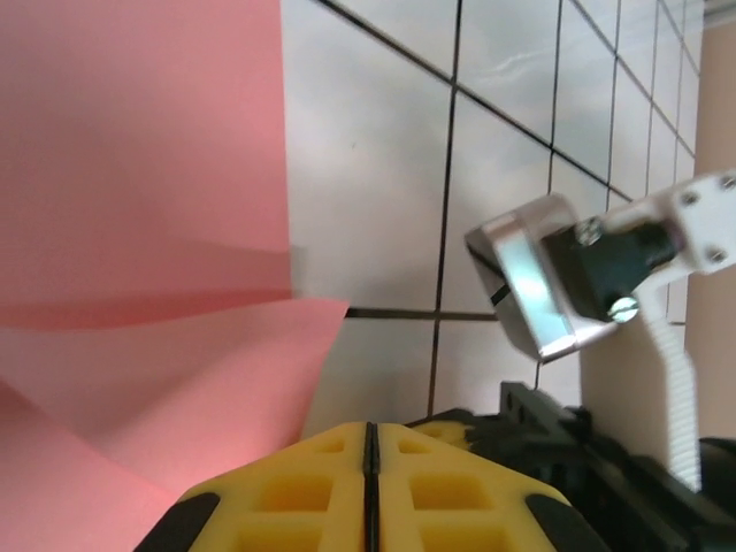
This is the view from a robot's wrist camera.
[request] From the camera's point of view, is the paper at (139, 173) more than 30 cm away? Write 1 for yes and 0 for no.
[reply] 0
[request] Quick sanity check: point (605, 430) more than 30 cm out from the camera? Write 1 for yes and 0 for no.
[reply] 0
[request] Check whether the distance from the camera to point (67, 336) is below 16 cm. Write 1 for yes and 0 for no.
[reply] 1
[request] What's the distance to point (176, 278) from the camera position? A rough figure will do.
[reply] 12 cm
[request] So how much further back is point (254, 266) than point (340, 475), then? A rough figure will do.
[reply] 6 cm
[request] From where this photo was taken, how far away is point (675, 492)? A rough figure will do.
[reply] 9 cm
